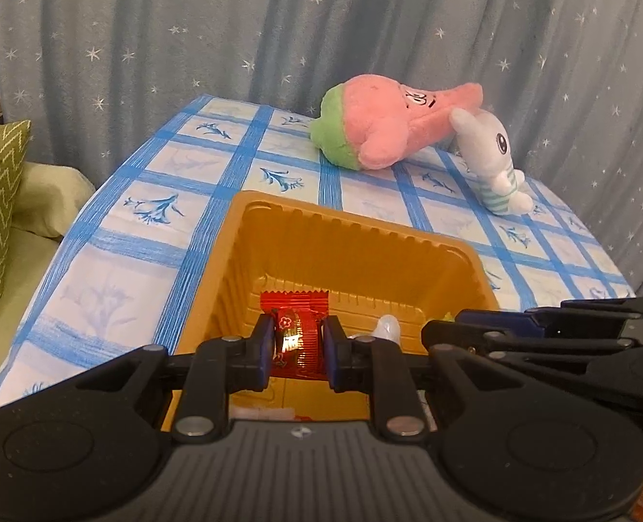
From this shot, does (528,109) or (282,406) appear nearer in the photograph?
(282,406)

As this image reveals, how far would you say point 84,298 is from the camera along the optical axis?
0.758 feet

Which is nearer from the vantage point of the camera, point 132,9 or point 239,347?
point 239,347

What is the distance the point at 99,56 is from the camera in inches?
21.33

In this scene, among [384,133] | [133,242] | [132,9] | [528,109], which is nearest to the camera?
[133,242]

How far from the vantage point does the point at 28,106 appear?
0.609 metres

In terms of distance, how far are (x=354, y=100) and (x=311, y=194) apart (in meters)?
0.144

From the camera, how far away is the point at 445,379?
83mm

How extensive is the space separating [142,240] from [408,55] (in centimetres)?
58.5

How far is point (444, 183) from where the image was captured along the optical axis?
0.552 metres

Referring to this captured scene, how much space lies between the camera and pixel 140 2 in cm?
49.9

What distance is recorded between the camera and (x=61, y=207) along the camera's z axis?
0.609 m

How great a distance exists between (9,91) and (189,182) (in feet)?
2.356

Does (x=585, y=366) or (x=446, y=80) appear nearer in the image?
(x=585, y=366)

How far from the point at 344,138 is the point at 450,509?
0.445 metres

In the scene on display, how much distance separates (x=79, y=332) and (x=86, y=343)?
11 millimetres

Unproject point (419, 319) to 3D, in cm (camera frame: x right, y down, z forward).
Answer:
(8.9, 5.3, 31.7)

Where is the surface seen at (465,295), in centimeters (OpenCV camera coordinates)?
(12.0, 3.0, 28.3)

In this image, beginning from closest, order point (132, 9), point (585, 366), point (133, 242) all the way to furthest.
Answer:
1. point (585, 366)
2. point (133, 242)
3. point (132, 9)

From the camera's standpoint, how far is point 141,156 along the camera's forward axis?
39.0 centimetres

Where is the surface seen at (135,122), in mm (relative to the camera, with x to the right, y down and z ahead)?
(-407, -301, 676)

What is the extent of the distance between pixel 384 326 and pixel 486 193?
13.77 inches

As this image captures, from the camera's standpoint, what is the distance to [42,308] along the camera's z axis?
0.209 meters
